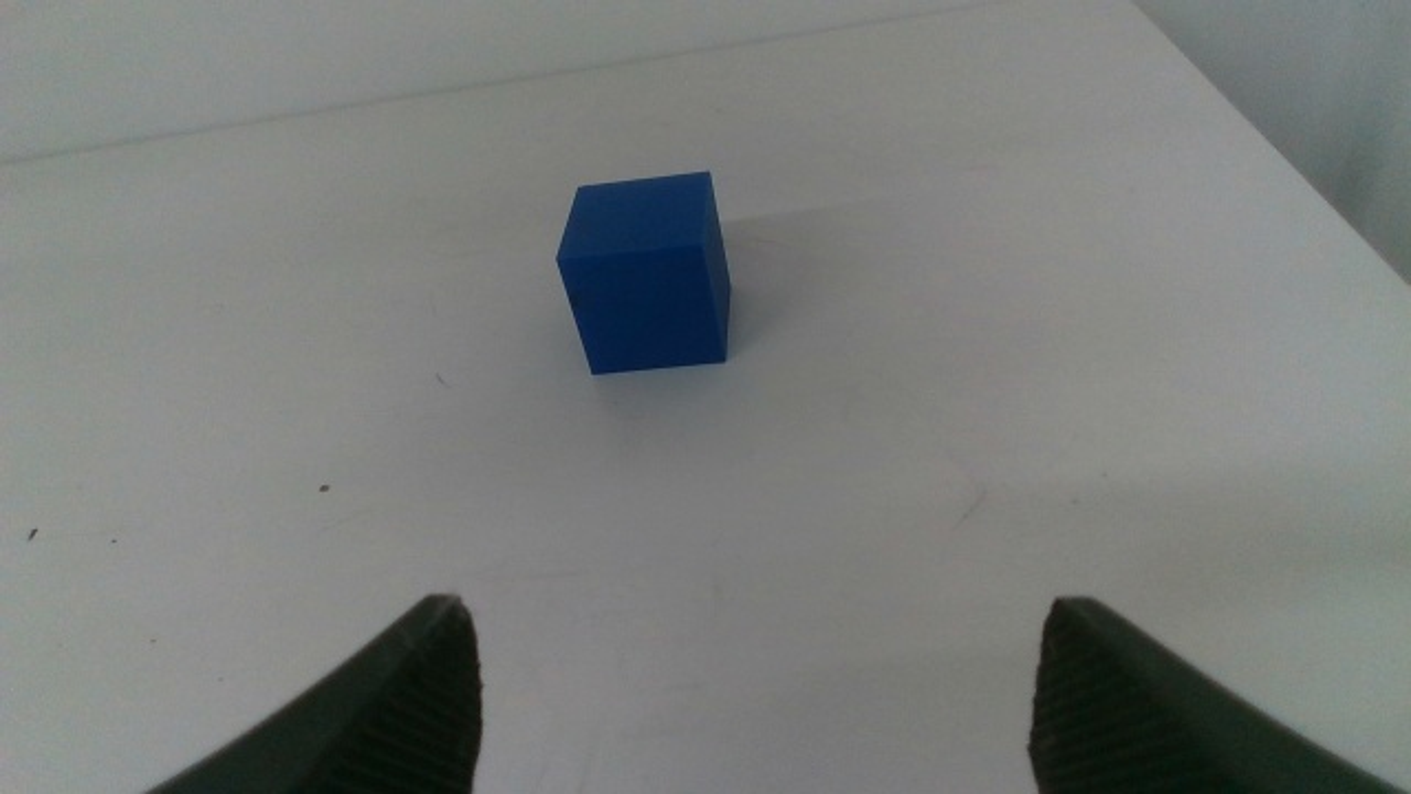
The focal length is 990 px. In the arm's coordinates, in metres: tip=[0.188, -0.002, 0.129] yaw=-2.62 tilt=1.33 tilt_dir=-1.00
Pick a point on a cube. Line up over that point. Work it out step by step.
Cube: at (642, 274)
Going straight down, the gripper lands: below the picture
Offset right in the picture ≈ -0.038 m
Offset up in the picture ≈ 0.221 m
Picture right, in the arm's axes = (cos(yaw), sin(yaw)) = (cos(-2.62), sin(-2.62)) = (-0.867, -0.498)
Picture up, in the arm's axes = (-sin(yaw), cos(yaw)) = (0.498, -0.867)
Move = offset right * picture right + offset up * picture up = -0.038 * (-0.867, -0.498) + 0.221 * (0.498, -0.867) = (0.143, -0.173) m
New position = tip + move = (0.188, -0.002) + (0.143, -0.173) = (0.331, -0.175) m
Length of the move = sqrt(0.143^2 + (-0.173)^2) = 0.224 m
Lined up before the move (within 0.02 m)? 0.224 >= 0.02, so no
